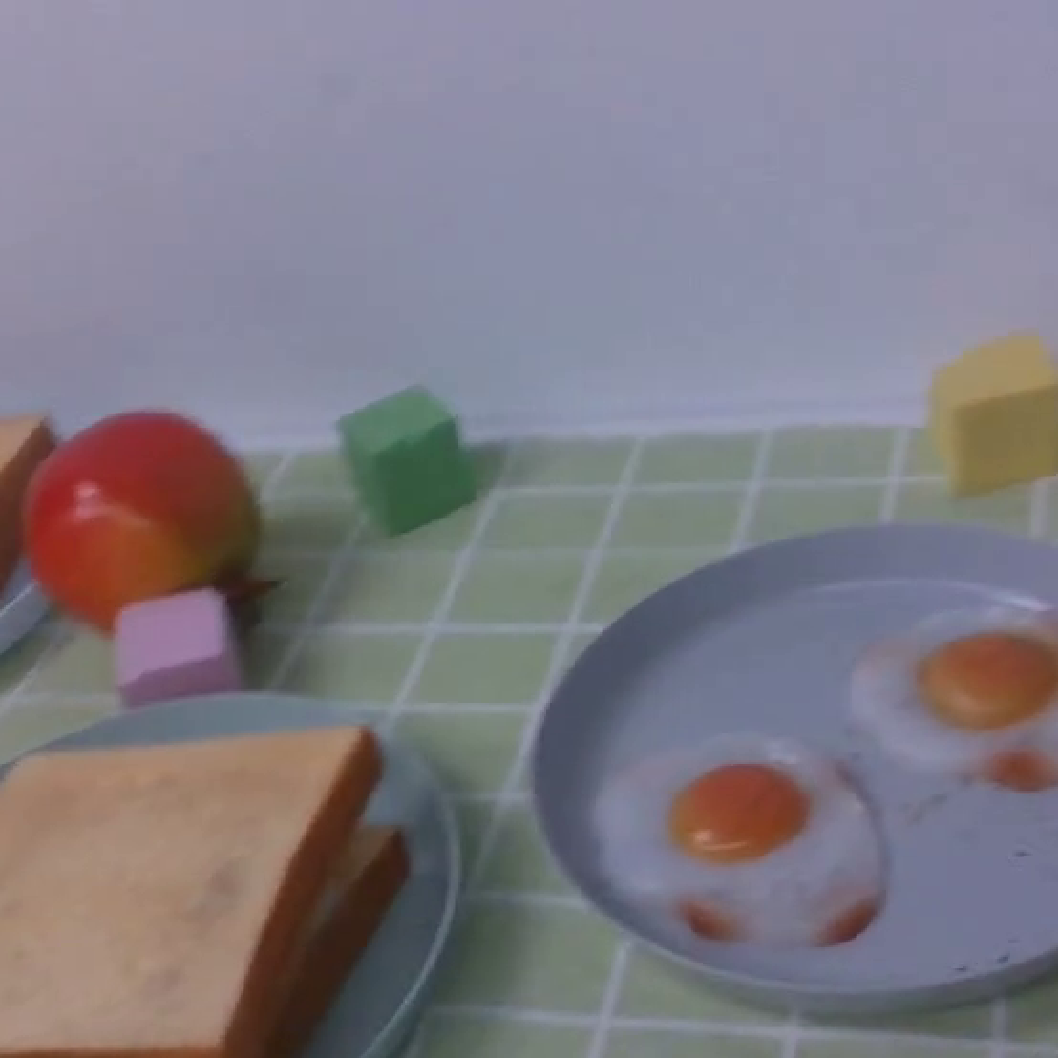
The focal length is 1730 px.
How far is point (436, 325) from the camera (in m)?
0.654
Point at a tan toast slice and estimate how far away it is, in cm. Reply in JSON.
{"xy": [69, 986], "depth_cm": 41.5}
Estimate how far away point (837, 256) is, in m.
0.594
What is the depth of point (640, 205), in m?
0.600
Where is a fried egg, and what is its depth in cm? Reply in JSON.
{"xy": [740, 833], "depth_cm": 46.4}
